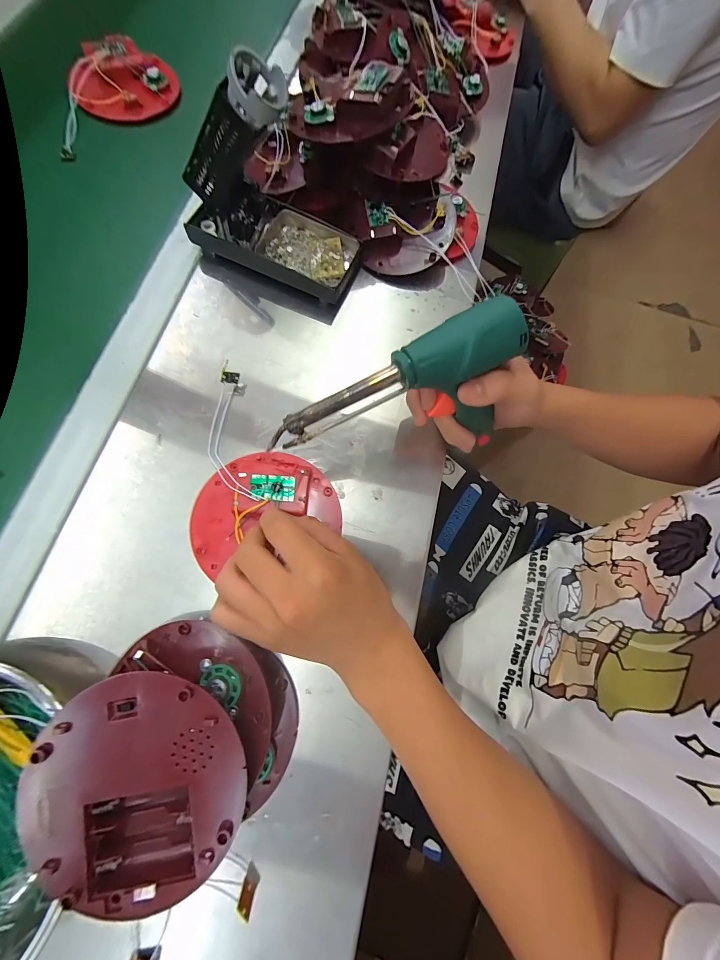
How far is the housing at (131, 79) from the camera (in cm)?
39.1
